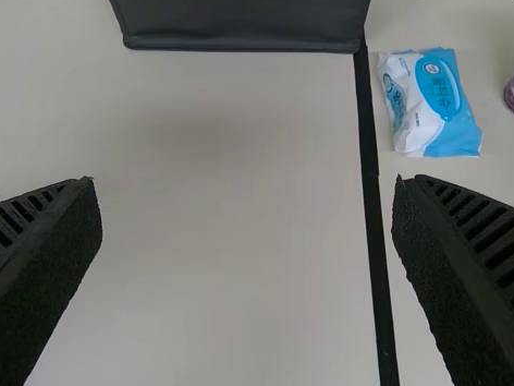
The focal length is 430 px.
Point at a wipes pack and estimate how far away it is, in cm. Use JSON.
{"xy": [430, 111], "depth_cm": 43.9}
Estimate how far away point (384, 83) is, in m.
0.494
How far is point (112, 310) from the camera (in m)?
0.407
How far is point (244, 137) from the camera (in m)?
0.486
